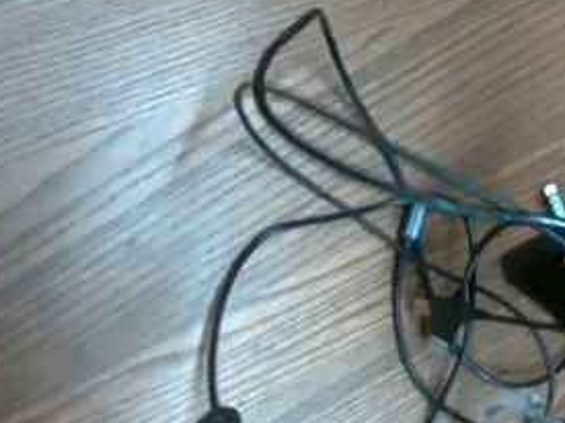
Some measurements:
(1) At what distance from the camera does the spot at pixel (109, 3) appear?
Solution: 39.4 cm
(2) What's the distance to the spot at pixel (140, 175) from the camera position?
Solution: 39.4 cm
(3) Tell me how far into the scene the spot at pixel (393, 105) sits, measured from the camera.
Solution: 43.4 cm
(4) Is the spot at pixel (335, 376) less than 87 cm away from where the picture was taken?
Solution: yes
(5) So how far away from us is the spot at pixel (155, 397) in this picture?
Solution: 39.1 cm
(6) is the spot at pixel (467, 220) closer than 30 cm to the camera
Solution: no
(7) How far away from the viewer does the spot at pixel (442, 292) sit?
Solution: 43.7 cm
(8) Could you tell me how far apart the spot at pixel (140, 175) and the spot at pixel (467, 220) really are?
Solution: 21.0 cm
